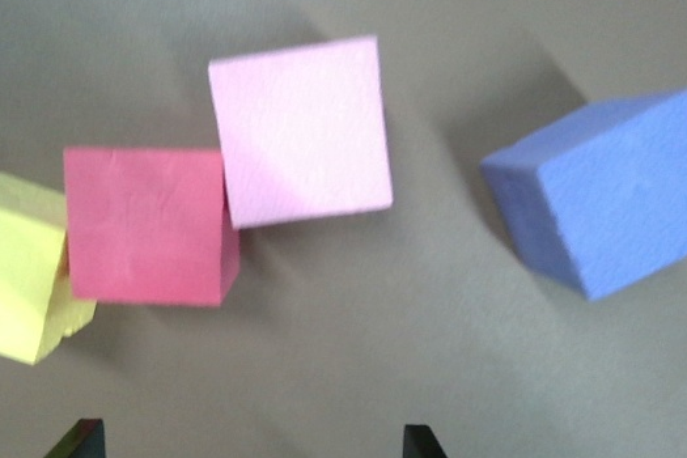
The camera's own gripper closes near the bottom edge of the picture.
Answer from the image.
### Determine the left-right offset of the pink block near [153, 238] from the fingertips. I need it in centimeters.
4.1 cm to the left.

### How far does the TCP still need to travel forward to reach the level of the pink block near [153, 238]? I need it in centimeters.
3.6 cm.

